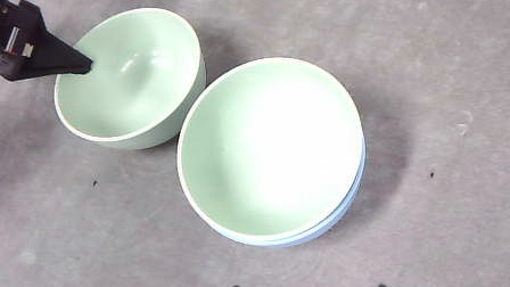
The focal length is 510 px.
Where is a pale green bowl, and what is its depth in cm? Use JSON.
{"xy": [269, 155], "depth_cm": 43.1}
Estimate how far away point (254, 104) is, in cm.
41.7
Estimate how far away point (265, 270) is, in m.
0.407
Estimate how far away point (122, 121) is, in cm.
48.4
